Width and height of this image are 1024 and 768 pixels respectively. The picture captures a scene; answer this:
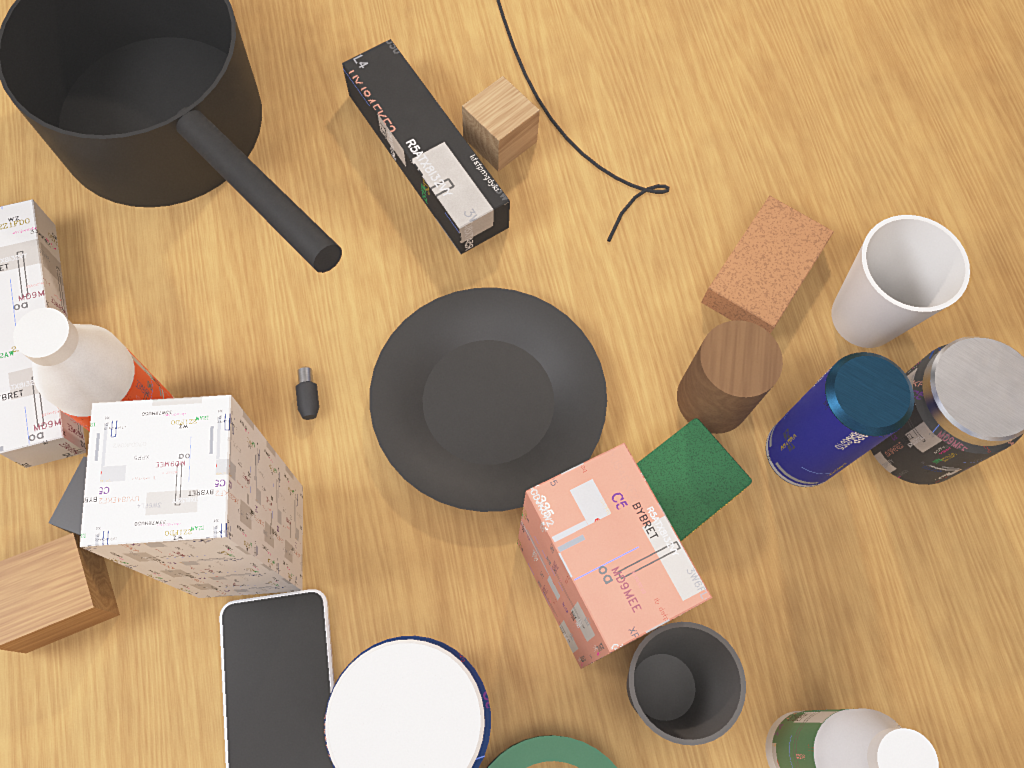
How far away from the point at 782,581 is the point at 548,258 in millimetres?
295

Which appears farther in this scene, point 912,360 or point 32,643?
point 912,360

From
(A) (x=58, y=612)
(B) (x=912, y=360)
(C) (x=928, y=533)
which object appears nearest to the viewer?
(A) (x=58, y=612)

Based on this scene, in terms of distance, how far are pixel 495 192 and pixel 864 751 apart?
0.441 metres

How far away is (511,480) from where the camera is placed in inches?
25.56

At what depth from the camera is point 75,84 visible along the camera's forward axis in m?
0.762

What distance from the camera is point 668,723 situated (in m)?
0.591

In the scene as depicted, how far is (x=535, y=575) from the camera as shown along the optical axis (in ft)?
2.052

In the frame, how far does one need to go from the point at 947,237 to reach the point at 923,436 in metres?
0.143

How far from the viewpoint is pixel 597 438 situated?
25.77 inches

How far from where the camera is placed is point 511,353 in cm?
69.0

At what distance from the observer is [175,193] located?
0.717m

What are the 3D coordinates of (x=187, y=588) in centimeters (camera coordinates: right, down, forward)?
(-20.5, 12.9, 58.4)

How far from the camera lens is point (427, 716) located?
1.553 ft

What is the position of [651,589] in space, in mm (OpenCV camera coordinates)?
(72, 107, 481)

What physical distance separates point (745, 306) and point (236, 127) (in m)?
0.408

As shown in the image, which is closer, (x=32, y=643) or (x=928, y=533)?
(x=32, y=643)

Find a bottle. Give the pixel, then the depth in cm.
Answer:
(81, 365), 53.3 cm
